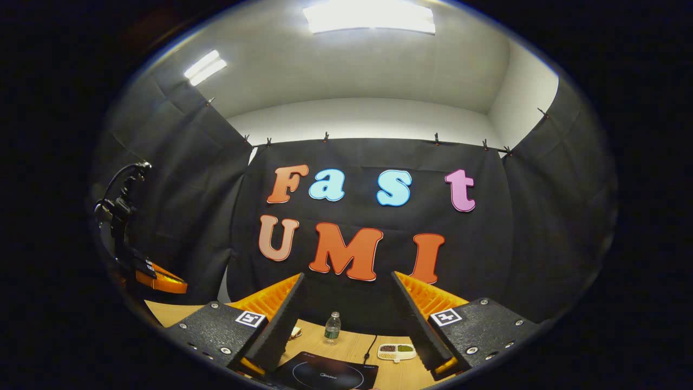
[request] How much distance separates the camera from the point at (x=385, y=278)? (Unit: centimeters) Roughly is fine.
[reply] About 73 centimeters.
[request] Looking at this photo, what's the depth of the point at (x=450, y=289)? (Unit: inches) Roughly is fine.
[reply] 24 inches.
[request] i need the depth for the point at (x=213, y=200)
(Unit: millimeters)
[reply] It's 808 millimeters away.
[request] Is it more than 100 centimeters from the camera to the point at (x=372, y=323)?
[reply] No.
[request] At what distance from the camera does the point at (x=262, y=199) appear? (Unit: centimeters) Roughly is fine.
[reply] It's roughly 98 centimeters from the lens.
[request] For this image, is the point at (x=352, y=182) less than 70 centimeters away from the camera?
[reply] No.
